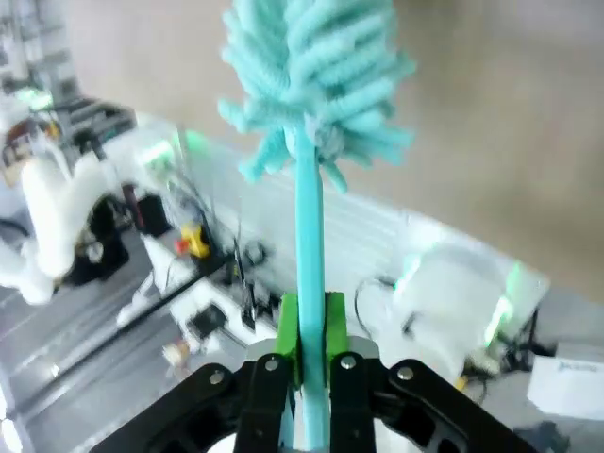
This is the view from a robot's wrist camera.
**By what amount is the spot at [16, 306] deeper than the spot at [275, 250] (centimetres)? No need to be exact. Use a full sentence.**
From the camera, the spot at [16, 306] is more distant than the spot at [275, 250] by 233 cm.

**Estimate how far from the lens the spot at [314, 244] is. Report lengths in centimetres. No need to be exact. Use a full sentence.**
The spot at [314, 244] lies at roughly 12 cm from the camera.

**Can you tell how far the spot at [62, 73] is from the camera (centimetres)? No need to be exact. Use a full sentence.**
The z-distance from the camera to the spot at [62, 73] is 157 cm.

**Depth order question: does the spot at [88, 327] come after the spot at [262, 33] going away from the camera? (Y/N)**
Y.

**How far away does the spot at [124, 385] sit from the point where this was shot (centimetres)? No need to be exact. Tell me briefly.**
The spot at [124, 385] sits 258 cm from the camera.

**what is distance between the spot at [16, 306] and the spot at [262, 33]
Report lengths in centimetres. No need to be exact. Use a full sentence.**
The spot at [262, 33] lies at a distance from the spot at [16, 306] of about 473 cm.

